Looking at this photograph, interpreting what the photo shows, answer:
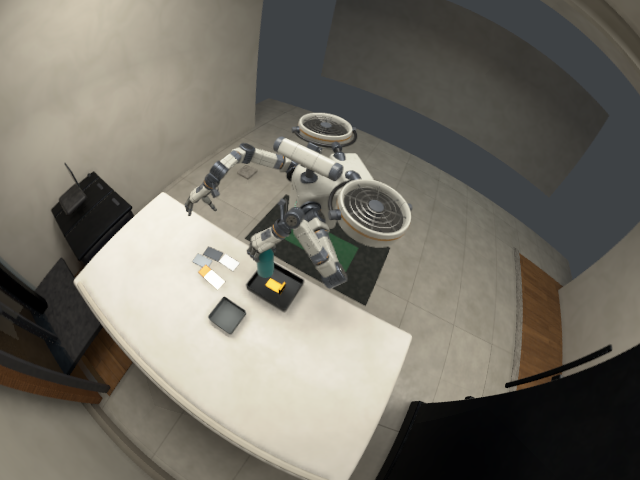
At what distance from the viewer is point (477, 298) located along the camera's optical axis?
7.935 feet

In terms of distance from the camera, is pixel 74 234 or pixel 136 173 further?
pixel 136 173

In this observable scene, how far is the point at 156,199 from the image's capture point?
1.33 m

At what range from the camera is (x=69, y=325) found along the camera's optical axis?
1.14 metres

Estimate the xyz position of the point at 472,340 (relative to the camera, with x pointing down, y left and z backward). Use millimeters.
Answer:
(1064, -1615, -2094)

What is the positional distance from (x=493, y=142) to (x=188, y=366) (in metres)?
7.26

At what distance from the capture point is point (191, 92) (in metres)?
2.17

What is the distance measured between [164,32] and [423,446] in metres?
3.99

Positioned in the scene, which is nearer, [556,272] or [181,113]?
[181,113]

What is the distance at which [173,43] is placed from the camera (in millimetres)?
1545

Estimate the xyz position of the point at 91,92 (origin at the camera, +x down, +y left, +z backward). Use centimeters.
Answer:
(-122.2, 189.3, -111.8)

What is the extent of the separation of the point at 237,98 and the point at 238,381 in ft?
11.17

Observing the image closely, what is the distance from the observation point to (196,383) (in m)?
0.81

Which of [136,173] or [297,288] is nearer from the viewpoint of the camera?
[297,288]

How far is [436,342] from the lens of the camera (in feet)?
6.71

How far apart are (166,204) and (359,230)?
1228 mm

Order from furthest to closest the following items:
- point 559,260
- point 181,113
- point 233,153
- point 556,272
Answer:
point 559,260 > point 556,272 > point 181,113 > point 233,153

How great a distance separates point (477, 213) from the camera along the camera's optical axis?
3380mm

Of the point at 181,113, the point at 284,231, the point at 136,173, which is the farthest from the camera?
the point at 181,113

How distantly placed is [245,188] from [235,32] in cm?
203.6

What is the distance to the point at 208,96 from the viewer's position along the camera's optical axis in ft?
8.00

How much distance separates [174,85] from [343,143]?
7.022ft

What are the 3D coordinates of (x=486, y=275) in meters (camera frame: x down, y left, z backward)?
(0.461, -2.161, -2.650)
